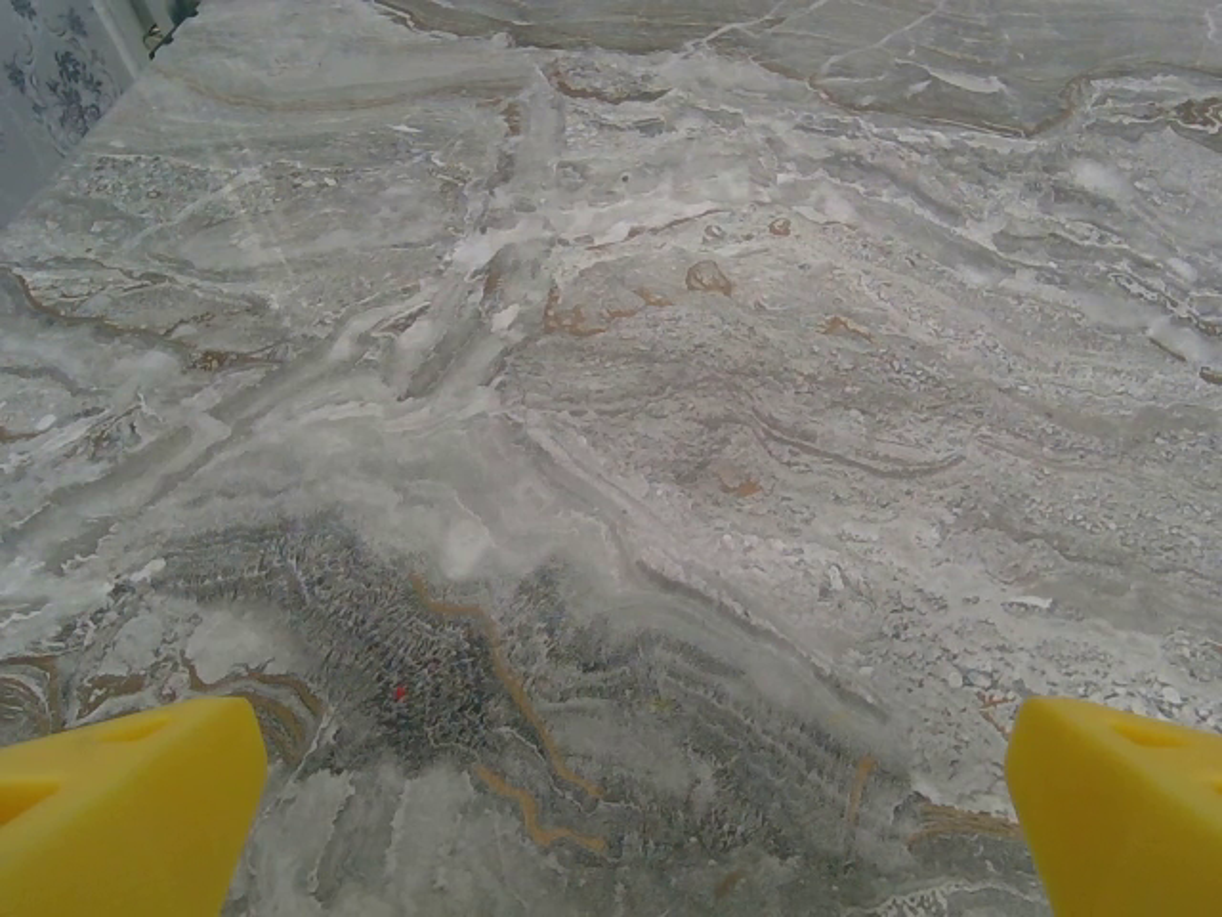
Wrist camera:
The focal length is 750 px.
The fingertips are 0.055 meters off the table.
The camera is 0.150 meters above the table.
